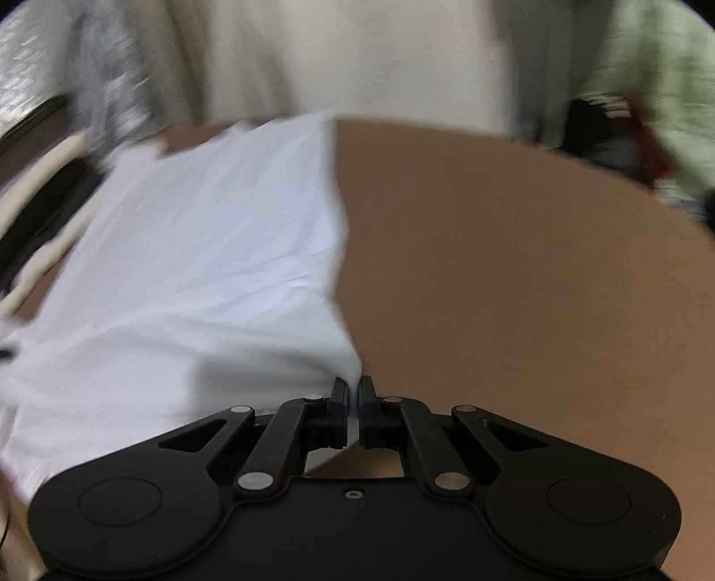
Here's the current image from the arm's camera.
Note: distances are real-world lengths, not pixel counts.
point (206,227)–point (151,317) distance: 4 inches
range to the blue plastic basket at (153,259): blue plastic basket not found
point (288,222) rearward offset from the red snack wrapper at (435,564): can't see any red snack wrapper
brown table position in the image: (514,268)
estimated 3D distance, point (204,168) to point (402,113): 17 inches
